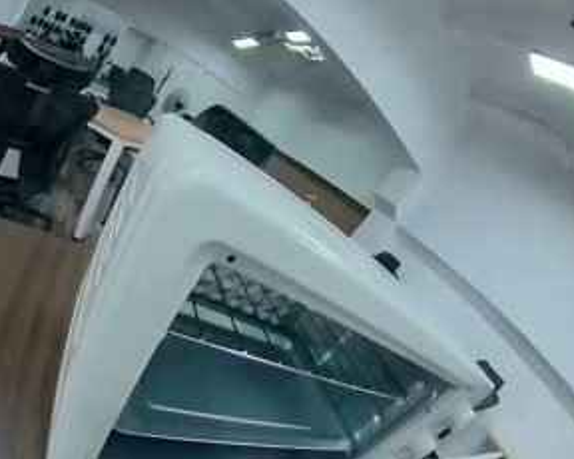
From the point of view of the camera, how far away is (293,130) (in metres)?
5.384

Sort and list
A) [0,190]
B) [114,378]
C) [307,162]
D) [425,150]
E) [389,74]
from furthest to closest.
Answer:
[307,162] > [425,150] > [389,74] > [0,190] > [114,378]

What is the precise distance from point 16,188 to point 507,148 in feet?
13.237

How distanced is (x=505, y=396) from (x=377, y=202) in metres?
2.483

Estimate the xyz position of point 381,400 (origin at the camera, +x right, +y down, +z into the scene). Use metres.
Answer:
(0.123, 0.200, 0.322)

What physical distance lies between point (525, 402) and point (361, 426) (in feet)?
9.241

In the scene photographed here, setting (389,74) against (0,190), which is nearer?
(0,190)

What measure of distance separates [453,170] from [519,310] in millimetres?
1651

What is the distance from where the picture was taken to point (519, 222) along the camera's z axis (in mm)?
2665

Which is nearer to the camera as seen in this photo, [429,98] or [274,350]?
[274,350]

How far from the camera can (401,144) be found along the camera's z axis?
3227 millimetres

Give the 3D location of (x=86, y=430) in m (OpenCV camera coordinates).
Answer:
(-0.107, 0.098, 0.113)

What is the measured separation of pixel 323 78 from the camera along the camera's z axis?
5.215m

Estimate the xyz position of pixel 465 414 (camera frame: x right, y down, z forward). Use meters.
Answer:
(0.208, 0.188, 0.271)

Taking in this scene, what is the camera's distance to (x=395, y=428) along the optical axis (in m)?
0.291

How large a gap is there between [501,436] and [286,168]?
15.104 ft

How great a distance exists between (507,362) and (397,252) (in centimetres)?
162.8

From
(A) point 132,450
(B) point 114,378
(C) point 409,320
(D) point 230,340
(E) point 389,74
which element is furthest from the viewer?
(E) point 389,74

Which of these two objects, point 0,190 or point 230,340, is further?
point 0,190

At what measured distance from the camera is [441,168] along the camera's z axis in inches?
135.71

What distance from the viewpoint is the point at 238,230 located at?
9.8 centimetres

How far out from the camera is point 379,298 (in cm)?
14.1

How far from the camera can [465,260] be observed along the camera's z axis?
2863mm
